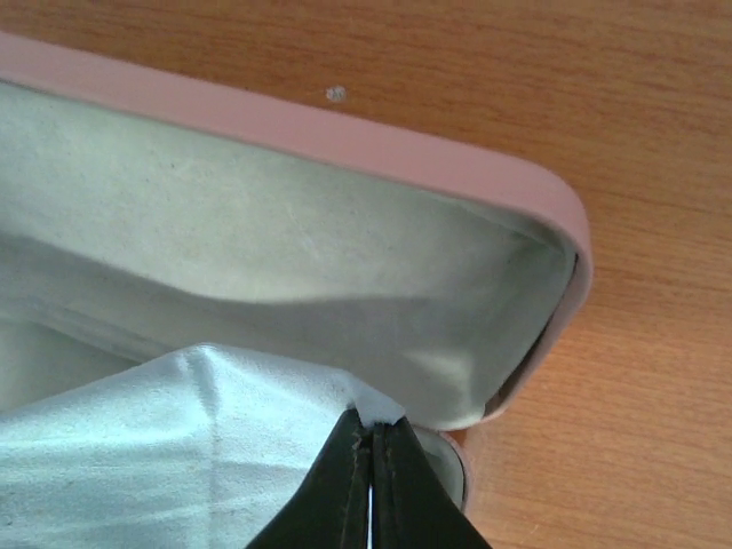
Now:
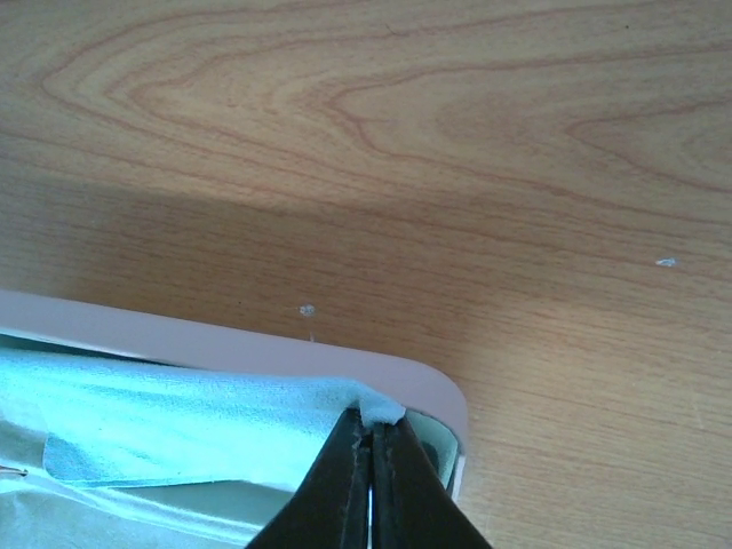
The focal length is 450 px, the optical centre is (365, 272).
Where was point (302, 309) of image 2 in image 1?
[329, 92]
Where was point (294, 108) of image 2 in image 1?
out of view
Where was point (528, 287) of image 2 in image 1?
[641, 45]
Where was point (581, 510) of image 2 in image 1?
[674, 346]
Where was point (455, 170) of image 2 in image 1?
out of view
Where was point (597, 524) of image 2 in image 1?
[692, 362]
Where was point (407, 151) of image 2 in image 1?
out of view
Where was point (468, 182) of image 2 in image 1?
out of view
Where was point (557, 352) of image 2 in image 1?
[670, 139]
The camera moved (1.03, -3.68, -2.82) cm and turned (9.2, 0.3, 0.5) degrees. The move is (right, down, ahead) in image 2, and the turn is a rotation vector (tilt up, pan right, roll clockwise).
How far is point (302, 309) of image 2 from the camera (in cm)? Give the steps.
Match in image 1: (329, 92)
Lens distortion: small
Corrected for the turn = (329, 92) rotated by (-9.2, -0.3, -0.5) degrees = (327, 172)
Shift in y = 172 - 309 = -137 px
Pixels from centre = 172 - 272 = -100 px
Depth = (focal length × move down - pixels from centre × move ahead) / shift = (450 × (-3.68) - (-100) × (-2.82)) / (-137) = (-1656 - 282) / (-137) = -1938 / (-137) = 14.1 cm
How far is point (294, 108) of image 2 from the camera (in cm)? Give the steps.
Match in image 1: out of view, so can't triangulate
Estimated depth ≈ 13.3 cm
